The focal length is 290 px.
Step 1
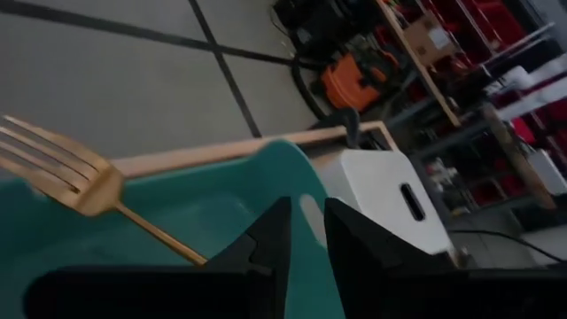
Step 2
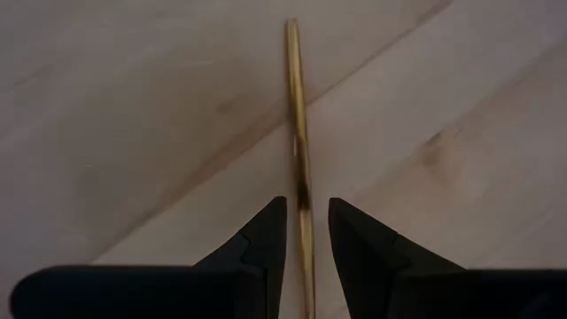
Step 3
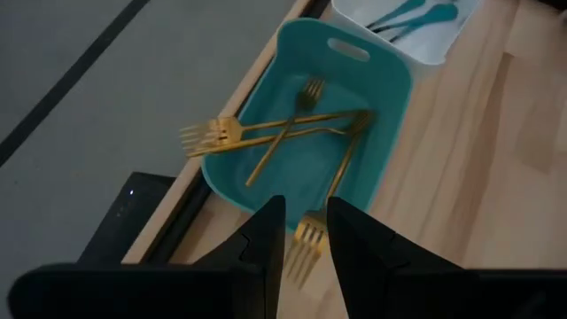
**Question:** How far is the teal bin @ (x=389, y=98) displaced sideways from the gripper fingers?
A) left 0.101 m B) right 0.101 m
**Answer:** B

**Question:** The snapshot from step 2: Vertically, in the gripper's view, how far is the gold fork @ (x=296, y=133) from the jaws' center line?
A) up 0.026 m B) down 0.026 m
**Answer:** A

